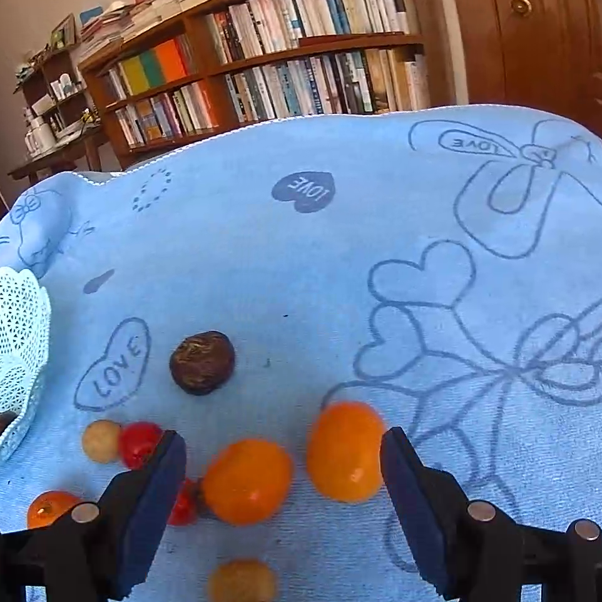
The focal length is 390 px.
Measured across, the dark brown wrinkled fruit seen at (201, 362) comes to 4 cm.
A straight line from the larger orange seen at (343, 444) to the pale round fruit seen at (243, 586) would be 7 cm long.
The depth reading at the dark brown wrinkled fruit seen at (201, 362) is 22 cm.
